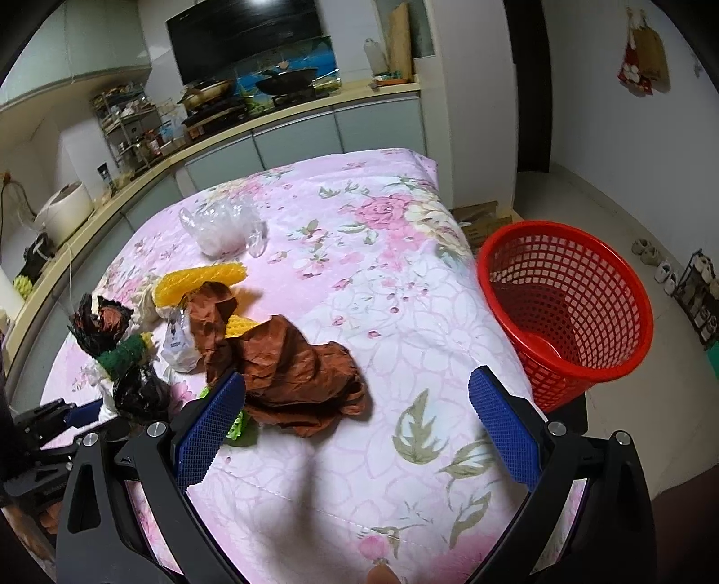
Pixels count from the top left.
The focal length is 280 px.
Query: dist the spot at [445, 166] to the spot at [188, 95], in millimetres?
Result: 1266 mm.
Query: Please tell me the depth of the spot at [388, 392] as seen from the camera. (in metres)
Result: 0.160 m.
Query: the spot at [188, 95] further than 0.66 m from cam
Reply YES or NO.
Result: YES.
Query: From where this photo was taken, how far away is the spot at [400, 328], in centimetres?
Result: 19.0 cm.
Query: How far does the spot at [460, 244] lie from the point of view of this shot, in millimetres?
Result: 254 mm.
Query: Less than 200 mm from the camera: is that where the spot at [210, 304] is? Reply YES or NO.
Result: YES.
